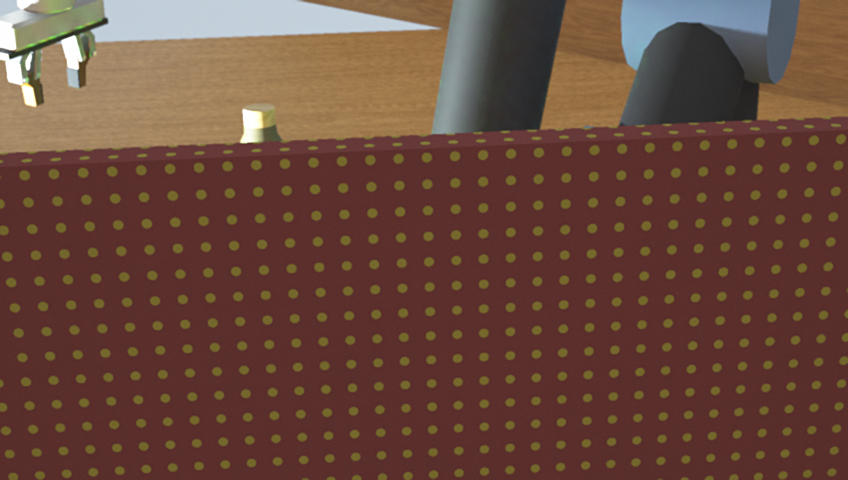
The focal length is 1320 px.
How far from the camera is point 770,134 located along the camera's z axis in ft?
1.906

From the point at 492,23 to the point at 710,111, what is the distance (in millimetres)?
178

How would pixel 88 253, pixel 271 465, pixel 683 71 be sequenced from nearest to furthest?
pixel 88 253 < pixel 271 465 < pixel 683 71

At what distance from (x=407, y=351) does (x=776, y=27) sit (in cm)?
40.7

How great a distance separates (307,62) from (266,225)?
465.3 centimetres

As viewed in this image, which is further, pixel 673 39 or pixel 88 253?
pixel 673 39

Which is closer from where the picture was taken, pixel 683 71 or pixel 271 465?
pixel 271 465

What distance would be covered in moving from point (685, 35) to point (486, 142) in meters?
0.340

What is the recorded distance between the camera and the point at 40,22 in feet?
3.765

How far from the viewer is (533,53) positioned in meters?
0.960

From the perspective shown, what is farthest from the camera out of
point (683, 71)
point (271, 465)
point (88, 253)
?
point (683, 71)

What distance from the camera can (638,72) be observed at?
891 mm

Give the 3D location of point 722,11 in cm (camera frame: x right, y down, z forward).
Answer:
(19.5, -14.9, 86.3)

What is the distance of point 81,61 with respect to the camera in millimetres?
1220

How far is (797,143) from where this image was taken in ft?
1.915

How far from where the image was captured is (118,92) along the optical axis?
4.810 meters

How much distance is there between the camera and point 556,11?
0.958 metres

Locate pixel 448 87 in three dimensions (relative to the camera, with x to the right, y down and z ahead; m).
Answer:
(0.018, -0.114, 0.990)

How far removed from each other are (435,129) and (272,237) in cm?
44.8

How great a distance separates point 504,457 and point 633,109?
0.321 metres

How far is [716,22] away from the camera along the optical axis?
0.865 metres

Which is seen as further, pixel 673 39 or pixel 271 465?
pixel 673 39

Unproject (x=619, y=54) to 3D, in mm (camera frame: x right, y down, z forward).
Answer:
(745, -707, 5037)
